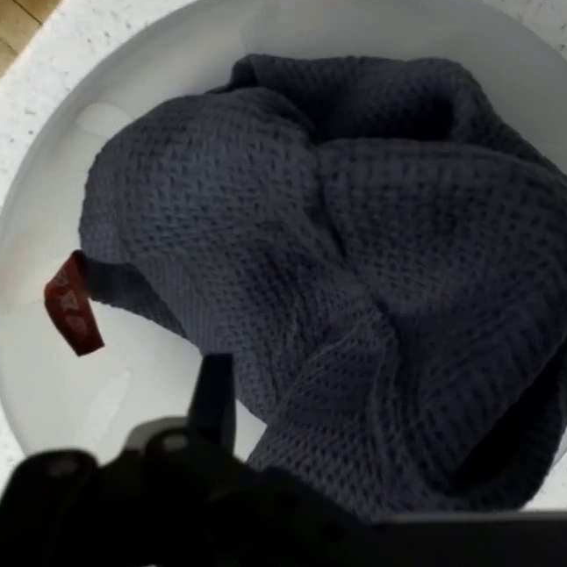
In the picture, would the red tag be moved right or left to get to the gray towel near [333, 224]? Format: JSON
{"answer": "right"}
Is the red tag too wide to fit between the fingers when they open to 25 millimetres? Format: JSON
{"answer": false}
